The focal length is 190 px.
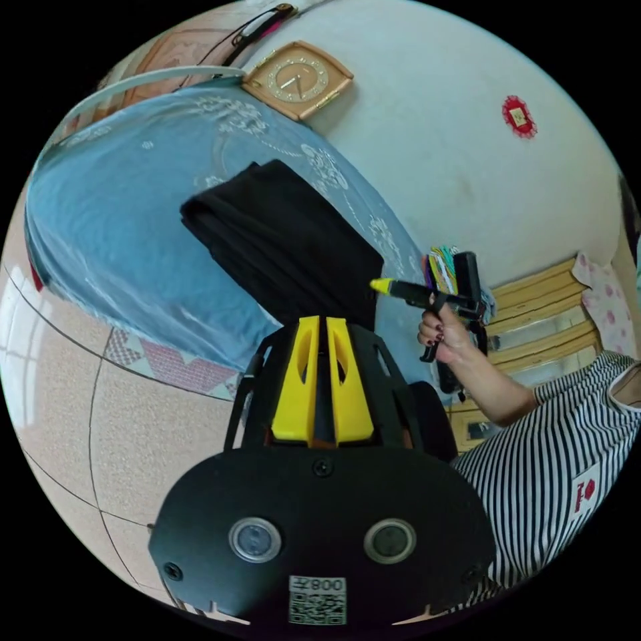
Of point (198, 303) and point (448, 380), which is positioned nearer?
point (198, 303)

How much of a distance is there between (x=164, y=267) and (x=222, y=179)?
0.24 meters

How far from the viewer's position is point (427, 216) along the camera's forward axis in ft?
3.76

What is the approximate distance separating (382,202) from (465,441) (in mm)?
2302

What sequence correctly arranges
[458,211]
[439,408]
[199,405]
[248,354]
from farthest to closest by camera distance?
[458,211]
[199,405]
[439,408]
[248,354]

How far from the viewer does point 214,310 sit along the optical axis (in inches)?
10.72

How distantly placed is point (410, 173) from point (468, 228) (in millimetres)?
676

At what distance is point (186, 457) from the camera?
60.5cm

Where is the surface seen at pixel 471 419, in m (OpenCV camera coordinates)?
(1.550, 0.958, 1.426)

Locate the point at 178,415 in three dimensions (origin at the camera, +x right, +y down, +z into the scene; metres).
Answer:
(-0.655, 0.403, 0.646)

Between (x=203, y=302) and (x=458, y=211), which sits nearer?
(x=203, y=302)

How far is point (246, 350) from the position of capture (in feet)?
1.19

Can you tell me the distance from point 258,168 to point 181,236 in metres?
0.23

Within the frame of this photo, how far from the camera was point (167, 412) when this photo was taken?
613mm

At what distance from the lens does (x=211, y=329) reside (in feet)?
0.98

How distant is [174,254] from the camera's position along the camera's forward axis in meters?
0.21

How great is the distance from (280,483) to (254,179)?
434mm

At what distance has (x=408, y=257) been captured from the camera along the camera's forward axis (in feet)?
3.55

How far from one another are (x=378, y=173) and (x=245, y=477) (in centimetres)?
144.2

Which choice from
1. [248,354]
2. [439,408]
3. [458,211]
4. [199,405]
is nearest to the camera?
[248,354]

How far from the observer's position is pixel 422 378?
29.56 inches

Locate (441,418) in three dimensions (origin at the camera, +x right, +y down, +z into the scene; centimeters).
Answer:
(43.6, 33.5, 55.3)

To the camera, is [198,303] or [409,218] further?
[409,218]
